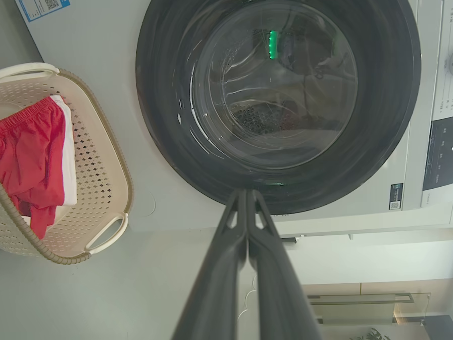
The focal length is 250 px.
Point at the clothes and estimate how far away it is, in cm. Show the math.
Pixel: (27, 162)
Edges: (18, 111), (60, 206)
Size in pixels = √((60 − 18)² + (206 − 111)²) = 104 px
Real size ≈ 16.4 cm
Distance = focal length × real size ÷ size in pixels = 250 × 16.4 ÷ 104 = 39.4 cm
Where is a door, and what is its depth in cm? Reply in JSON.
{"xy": [161, 101], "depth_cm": 42.2}
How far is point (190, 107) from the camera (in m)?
0.441
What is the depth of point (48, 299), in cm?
44.7
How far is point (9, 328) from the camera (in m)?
0.373
